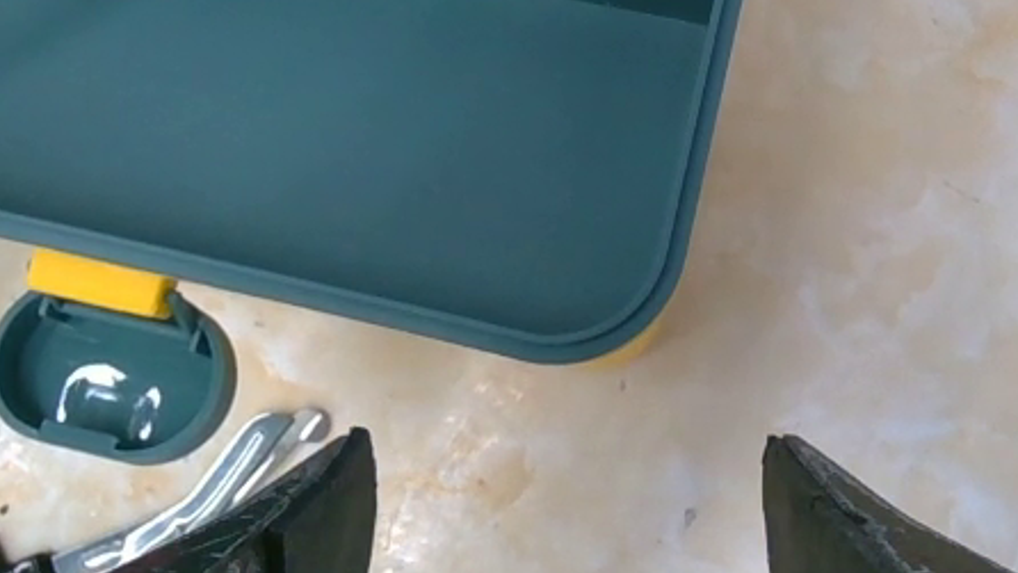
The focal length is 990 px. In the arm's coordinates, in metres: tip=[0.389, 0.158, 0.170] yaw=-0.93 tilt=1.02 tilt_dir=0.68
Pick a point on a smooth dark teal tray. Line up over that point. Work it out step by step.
Smooth dark teal tray: at (220, 108)
Where the gripper would land: (603, 464)
Offset right in the picture ~ -0.078 m
Offset up in the picture ~ 0.073 m
Picture right, in the arm's axes = (cos(yaw), sin(yaw)) = (cos(-0.93), sin(-0.93)) = (0.598, -0.802)
Picture up, in the arm's axes = (-sin(yaw), cos(yaw)) = (0.802, 0.598)
Move = offset right * picture right + offset up * picture up = -0.078 * (0.598, -0.802) + 0.073 * (0.802, 0.598) = (0.012, 0.106) m
New position = tip + move = (0.389, 0.158) + (0.012, 0.106) = (0.401, 0.264) m
Distance to move = sqrt(0.012**2 + 0.106**2) = 0.107 m
Already lined up (within 0.02 m)? 0.107 >= 0.02, so no
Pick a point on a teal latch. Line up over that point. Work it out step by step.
Teal latch: at (106, 377)
Where the gripper would land: (603, 464)
Offset right in the picture ~ -0.097 m
Offset up in the picture ~ 0.016 m
Picture right, in the arm's axes = (cos(yaw), sin(yaw)) = (cos(-0.93), sin(-0.93)) = (0.598, -0.802)
Picture up, in the arm's axes = (-sin(yaw), cos(yaw)) = (0.802, 0.598)
Move = offset right * picture right + offset up * picture up = -0.097 * (0.598, -0.802) + 0.016 * (0.802, 0.598) = (-0.045, 0.087) m
New position = tip + move = (0.389, 0.158) + (-0.045, 0.087) = (0.344, 0.245) m
Distance to move = sqrt((-0.045)**2 + 0.087**2) = 0.098 m
Already lined up (within 0.02 m)? 0.098 >= 0.02, so no
